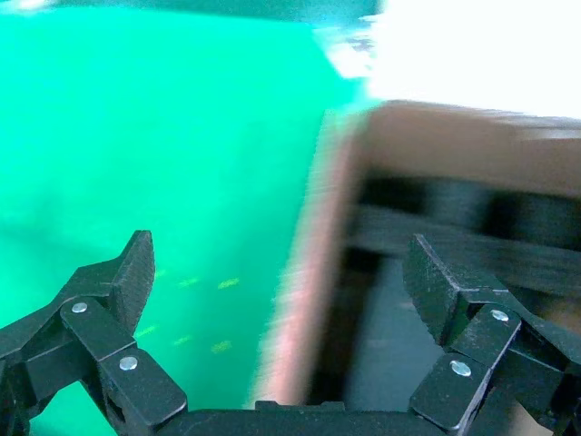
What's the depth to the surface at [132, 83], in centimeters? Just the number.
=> 50.4
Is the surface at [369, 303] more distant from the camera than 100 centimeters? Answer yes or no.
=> No
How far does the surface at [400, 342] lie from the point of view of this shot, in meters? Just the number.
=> 0.466
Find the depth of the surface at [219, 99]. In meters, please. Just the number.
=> 0.482
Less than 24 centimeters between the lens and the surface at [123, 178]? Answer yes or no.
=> No
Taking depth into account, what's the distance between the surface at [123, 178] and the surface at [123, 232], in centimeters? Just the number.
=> 7.2
